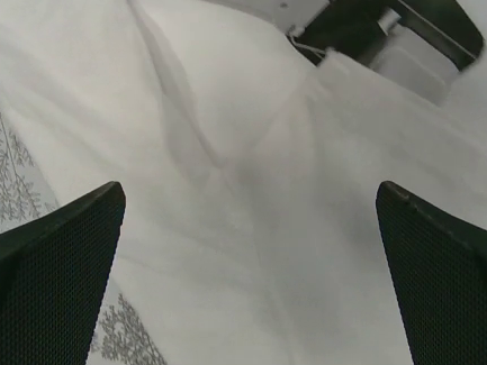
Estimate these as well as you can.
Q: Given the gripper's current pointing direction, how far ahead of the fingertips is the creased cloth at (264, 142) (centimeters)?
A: Around 5.1 cm.
